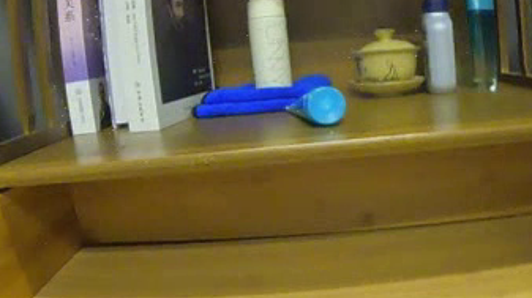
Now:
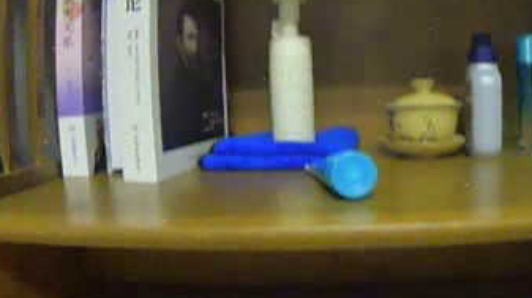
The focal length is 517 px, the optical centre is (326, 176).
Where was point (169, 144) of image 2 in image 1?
[167, 97]
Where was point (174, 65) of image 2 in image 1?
[166, 29]
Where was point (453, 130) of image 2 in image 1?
[413, 70]
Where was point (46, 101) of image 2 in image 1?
[53, 71]
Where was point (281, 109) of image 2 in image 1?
[261, 62]
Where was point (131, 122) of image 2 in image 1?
[133, 80]
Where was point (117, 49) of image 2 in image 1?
[116, 19]
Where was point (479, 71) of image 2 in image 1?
[432, 19]
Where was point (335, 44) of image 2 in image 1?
[305, 3]
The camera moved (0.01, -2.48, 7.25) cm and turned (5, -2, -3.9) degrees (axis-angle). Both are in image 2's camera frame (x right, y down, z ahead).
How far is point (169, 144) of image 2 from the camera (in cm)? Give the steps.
In image 1: (167, 97)
Lens distortion: too large to triangulate
Depth by eye ≈ 42.4 cm
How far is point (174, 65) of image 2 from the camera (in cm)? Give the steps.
In image 1: (166, 29)
Lens distortion: too large to triangulate
Depth by eye ≈ 42.6 cm
